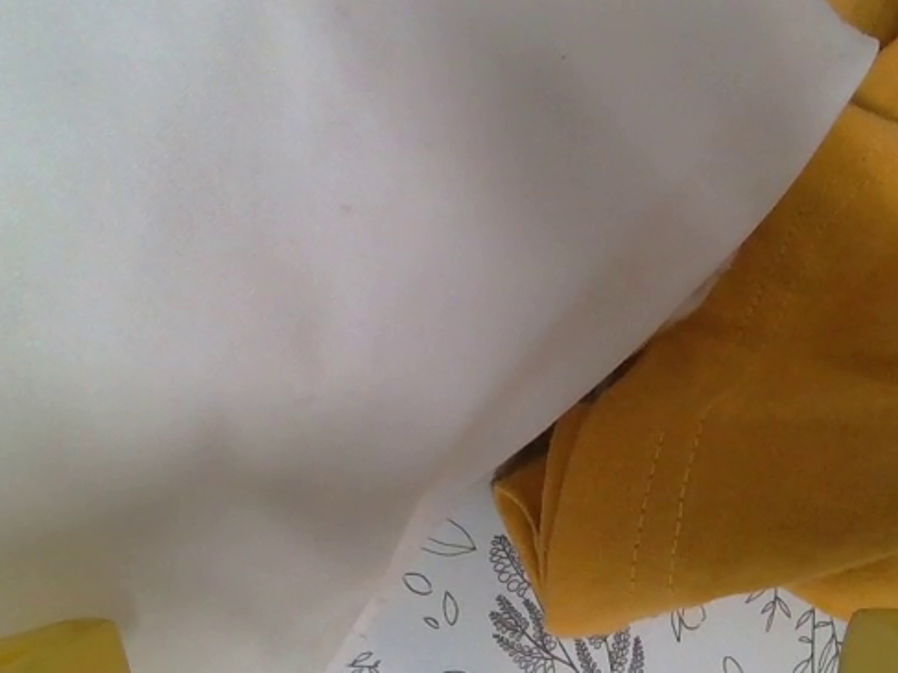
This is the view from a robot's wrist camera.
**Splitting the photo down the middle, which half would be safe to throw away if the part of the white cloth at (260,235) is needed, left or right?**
right

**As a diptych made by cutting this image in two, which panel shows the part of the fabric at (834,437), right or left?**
right

